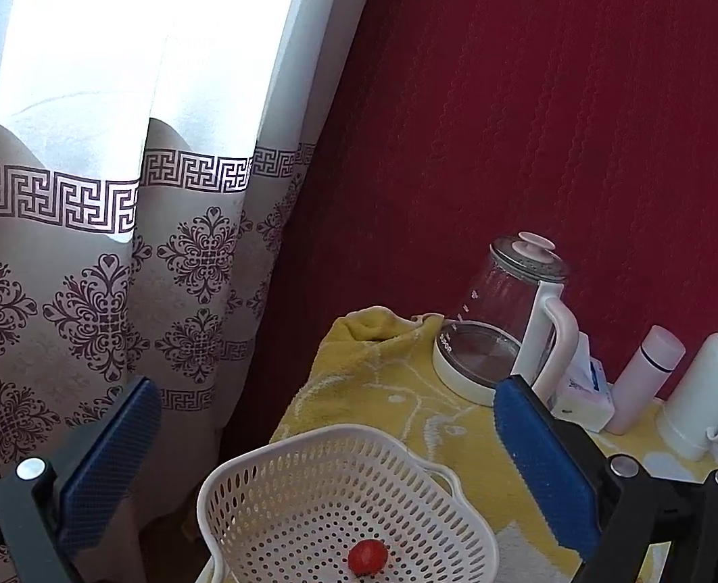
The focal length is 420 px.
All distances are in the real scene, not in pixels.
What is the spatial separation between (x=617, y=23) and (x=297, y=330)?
113.9cm

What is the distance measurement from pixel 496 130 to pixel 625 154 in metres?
0.324

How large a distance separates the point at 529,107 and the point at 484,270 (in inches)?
22.03

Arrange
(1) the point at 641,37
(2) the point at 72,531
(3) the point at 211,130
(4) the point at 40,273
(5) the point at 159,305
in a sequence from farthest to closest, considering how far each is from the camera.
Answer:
(1) the point at 641,37 > (5) the point at 159,305 > (3) the point at 211,130 > (4) the point at 40,273 > (2) the point at 72,531

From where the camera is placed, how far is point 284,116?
2.168 ft

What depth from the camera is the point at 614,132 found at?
78.0 centimetres

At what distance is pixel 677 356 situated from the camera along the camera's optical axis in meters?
0.434

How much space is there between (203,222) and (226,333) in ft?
1.111

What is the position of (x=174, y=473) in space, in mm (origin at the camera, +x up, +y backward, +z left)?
(-389, -751, 377)

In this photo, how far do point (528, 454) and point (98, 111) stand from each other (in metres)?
0.369

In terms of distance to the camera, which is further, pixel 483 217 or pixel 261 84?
pixel 483 217

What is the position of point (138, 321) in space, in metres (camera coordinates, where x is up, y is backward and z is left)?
(-0.049, -0.556, 0.325)

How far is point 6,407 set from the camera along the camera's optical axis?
33.3 cm

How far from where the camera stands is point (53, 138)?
0.263 m

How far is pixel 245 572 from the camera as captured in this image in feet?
0.752

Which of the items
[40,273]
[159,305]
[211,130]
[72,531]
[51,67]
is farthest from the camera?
[159,305]

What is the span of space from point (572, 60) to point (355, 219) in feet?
2.153

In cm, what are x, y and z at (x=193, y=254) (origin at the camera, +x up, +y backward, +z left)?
(5.0, -54.7, 23.1)

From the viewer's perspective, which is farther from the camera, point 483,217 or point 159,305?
point 483,217

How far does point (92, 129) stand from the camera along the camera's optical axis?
0.276m

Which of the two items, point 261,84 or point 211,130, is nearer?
point 211,130

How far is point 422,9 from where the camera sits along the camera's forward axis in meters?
0.824

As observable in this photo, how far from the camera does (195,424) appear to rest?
706mm
